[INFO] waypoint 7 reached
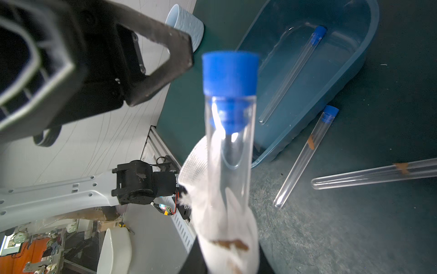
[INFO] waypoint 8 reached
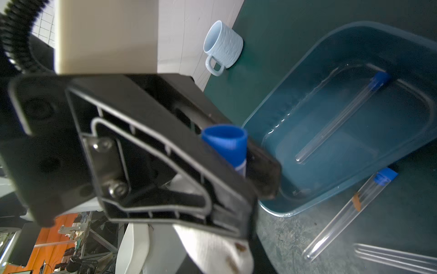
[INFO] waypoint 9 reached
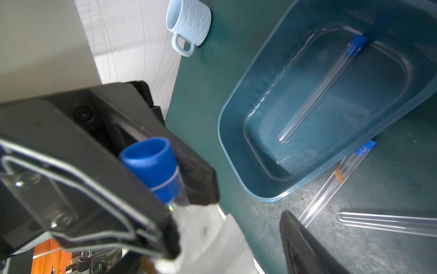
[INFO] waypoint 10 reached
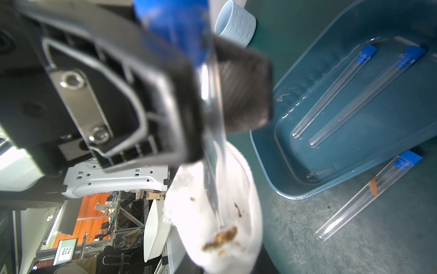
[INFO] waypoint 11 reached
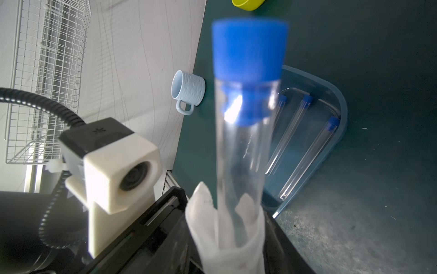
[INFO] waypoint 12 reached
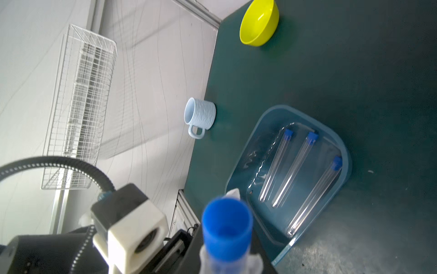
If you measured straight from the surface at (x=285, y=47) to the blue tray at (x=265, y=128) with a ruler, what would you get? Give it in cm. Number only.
19.5
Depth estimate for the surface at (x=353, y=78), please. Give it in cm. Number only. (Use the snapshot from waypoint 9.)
19.7
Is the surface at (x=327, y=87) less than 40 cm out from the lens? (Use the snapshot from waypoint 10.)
yes
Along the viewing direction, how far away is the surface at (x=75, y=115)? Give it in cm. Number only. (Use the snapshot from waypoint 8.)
6.4
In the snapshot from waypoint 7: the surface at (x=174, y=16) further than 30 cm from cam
yes
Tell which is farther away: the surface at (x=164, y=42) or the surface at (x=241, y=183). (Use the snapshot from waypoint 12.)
surface at (x=164, y=42)
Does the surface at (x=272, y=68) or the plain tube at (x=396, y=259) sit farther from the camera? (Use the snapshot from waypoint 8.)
surface at (x=272, y=68)
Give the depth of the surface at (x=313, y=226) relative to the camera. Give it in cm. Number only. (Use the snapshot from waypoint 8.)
22.5
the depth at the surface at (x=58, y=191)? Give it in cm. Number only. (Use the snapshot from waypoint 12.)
48.0
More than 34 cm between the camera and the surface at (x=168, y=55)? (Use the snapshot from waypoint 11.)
yes
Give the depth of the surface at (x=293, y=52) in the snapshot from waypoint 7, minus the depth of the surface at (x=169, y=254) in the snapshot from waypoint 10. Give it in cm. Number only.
19.1
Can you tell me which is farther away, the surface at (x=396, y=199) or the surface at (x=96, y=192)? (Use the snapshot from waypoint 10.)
surface at (x=96, y=192)
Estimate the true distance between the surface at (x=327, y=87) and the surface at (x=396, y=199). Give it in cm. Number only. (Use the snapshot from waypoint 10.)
16.6
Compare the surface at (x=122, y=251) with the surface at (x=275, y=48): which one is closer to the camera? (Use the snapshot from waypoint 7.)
surface at (x=275, y=48)
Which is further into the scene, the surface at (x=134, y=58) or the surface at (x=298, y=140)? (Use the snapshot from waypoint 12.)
surface at (x=134, y=58)
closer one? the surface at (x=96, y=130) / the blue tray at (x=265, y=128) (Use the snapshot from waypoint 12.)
blue tray at (x=265, y=128)
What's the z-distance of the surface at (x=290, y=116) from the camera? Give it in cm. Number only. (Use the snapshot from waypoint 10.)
29.9
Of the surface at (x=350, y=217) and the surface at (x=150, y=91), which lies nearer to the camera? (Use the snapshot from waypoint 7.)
surface at (x=150, y=91)
